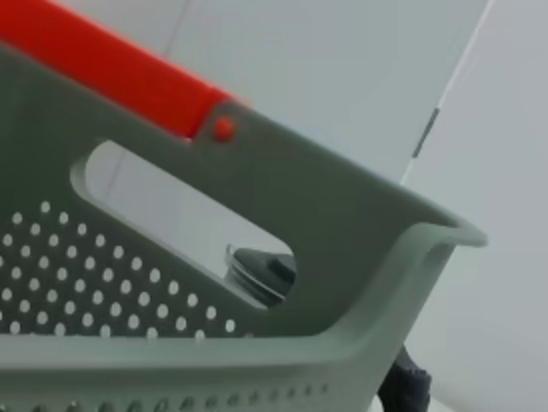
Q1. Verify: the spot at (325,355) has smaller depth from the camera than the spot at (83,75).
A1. Yes

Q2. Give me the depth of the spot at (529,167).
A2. The spot at (529,167) sits 95.2 centimetres from the camera.

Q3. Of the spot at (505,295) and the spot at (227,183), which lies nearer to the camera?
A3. Between the spot at (505,295) and the spot at (227,183), the one that comes first in depth is the spot at (227,183).

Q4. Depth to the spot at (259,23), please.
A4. The spot at (259,23) lies at roughly 71.1 centimetres from the camera.

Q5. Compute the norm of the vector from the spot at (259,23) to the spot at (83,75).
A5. Going straight from the spot at (259,23) to the spot at (83,75) covers 24.0 centimetres.

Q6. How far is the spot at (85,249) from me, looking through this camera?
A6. The spot at (85,249) lies at roughly 48.3 centimetres from the camera.

